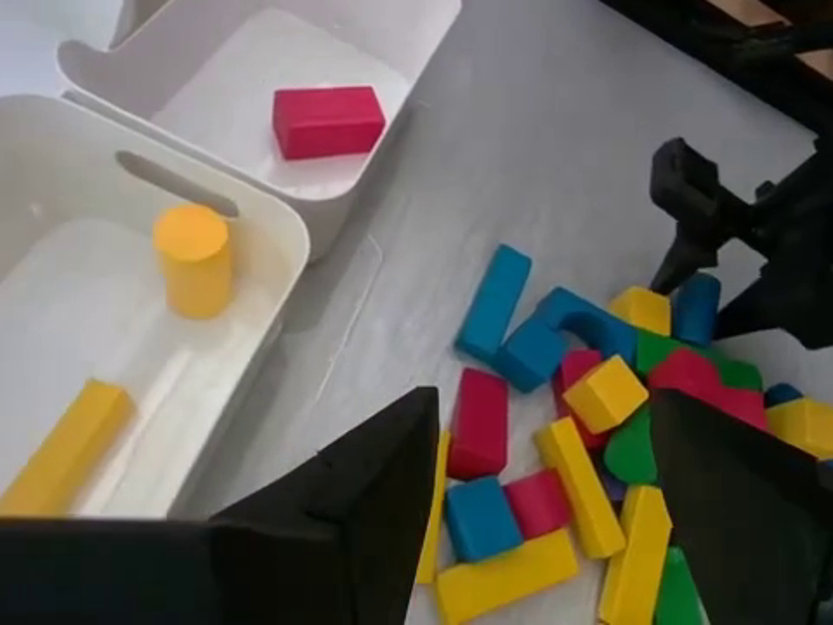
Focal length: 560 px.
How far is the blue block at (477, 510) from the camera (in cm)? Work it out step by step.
True size ≈ 3.6 cm
Edge pixels: (468, 483), (492, 554)
Apparent size = sqrt((492 - 468)^2 + (554 - 483)^2) = 75 px
Depth = focal length * true size / apparent size = 560 * 3.6 / 75 = 26.9 cm
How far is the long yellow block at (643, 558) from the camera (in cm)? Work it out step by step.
True size ≈ 2.4 cm
Edge pixels: (619, 553), (662, 562)
Apparent size = sqrt((662 - 619)^2 + (562 - 553)^2) = 44 px
Depth = focal length * true size / apparent size = 560 * 2.4 / 44 = 30.5 cm
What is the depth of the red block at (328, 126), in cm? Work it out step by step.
True size ≈ 3.8 cm
Edge pixels: (327, 89), (330, 155)
Apparent size = sqrt((330 - 327)^2 + (155 - 89)^2) = 66 px
Depth = focal length * true size / apparent size = 560 * 3.8 / 66 = 32.2 cm
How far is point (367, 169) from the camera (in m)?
0.277
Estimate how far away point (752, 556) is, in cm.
7.0
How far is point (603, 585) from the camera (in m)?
0.312
